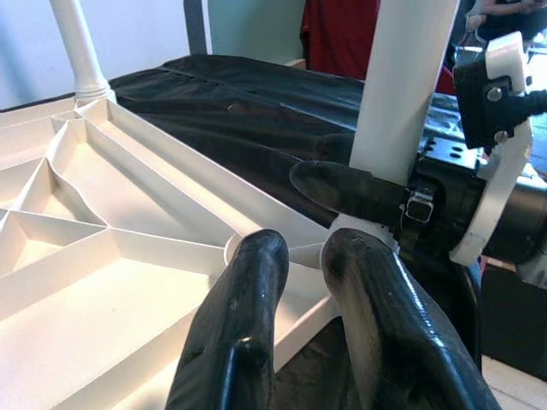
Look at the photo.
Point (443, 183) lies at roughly 17.2 cm from the camera.
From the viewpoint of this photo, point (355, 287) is 7.5 cm away.
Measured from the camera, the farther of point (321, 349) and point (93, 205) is point (93, 205).
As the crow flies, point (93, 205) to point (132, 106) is 26.1 cm.
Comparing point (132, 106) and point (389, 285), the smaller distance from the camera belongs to point (389, 285).
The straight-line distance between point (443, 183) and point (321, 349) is 10.8 cm.
